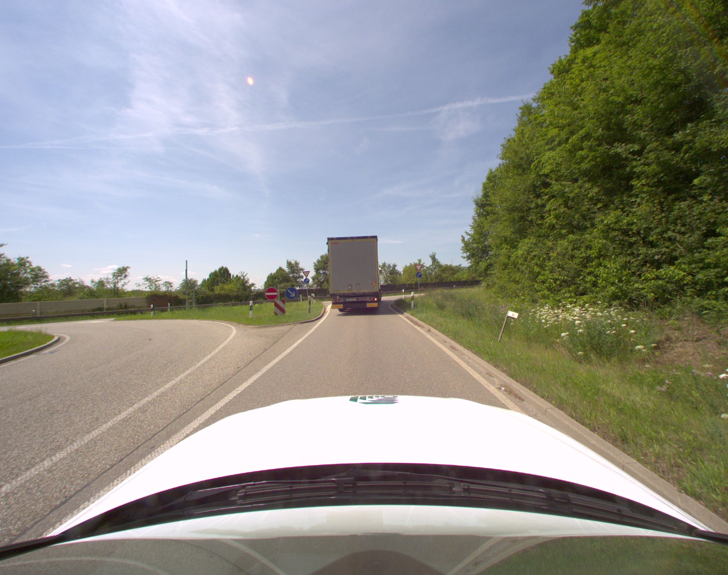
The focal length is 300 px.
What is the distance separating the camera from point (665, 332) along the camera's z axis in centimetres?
591

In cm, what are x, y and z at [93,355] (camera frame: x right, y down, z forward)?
(-706, 175, 787)

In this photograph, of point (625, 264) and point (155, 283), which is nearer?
point (625, 264)

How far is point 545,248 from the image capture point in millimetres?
12482

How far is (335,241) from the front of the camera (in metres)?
15.0

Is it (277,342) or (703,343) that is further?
(277,342)

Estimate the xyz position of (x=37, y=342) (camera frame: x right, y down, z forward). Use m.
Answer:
(-11.18, 1.86, 10.35)

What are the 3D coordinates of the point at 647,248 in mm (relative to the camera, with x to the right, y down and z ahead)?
(7143, -958, 7320)

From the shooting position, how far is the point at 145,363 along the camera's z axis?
648 cm

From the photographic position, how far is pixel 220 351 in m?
7.25

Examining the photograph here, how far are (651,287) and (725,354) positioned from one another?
3.33m

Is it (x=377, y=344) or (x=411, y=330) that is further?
(x=411, y=330)

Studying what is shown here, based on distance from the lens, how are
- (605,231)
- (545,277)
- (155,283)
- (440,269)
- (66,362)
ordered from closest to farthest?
1. (66,362)
2. (605,231)
3. (545,277)
4. (155,283)
5. (440,269)

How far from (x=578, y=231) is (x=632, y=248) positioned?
307cm

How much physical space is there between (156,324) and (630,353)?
67.0ft

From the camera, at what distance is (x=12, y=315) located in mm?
29816

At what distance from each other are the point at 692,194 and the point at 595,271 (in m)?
2.63

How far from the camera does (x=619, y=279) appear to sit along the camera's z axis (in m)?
7.82

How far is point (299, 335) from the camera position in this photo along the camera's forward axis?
916 centimetres

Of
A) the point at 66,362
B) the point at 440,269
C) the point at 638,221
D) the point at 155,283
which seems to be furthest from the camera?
the point at 440,269

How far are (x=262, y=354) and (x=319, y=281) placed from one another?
54907mm

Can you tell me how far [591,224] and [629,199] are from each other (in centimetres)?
134

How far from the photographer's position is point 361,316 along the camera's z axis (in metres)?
14.5
